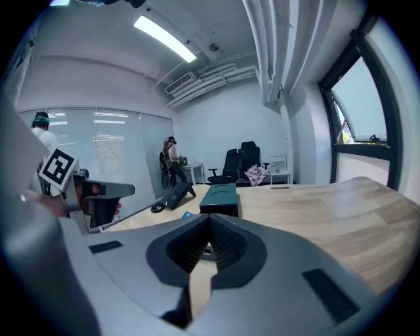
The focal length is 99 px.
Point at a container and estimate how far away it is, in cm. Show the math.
Pixel: (221, 196)
Opposite edges: (202, 199), (237, 199)
Span in the image = 237 - 202 = 35 px
Physical span ~ 14.6 cm
Depth = focal length * physical span / span in the image = 99 * 14.6 / 35 = 41.3 cm
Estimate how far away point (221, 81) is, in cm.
202.5
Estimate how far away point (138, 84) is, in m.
1.943
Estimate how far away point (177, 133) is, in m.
3.289
